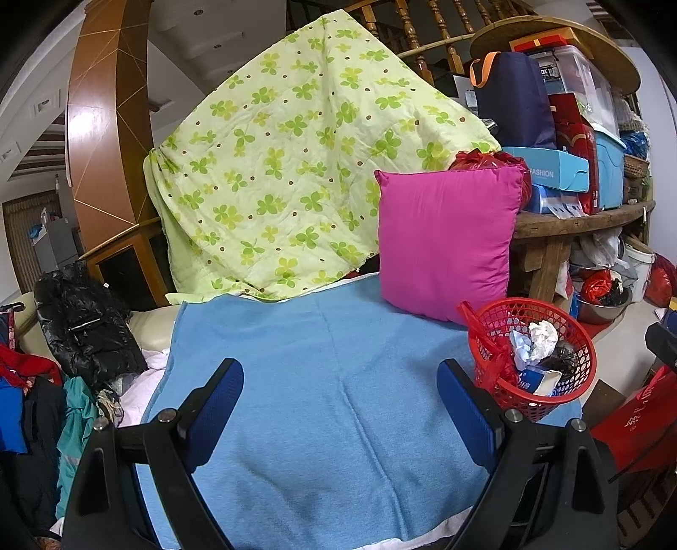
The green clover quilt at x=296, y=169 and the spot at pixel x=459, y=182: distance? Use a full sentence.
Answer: Measured point to point, the green clover quilt at x=296, y=169 and the spot at pixel x=459, y=182 are 800 millimetres apart.
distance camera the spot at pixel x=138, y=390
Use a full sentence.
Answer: The distance between the lens and the spot at pixel x=138, y=390 is 575 millimetres.
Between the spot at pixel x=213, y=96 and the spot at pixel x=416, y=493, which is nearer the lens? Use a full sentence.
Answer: Between the spot at pixel x=416, y=493 and the spot at pixel x=213, y=96, the one that comes first in depth is the spot at pixel x=416, y=493.
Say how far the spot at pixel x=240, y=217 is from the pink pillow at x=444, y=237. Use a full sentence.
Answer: The segment joining the spot at pixel x=240, y=217 and the pink pillow at x=444, y=237 has a length of 889 millimetres.
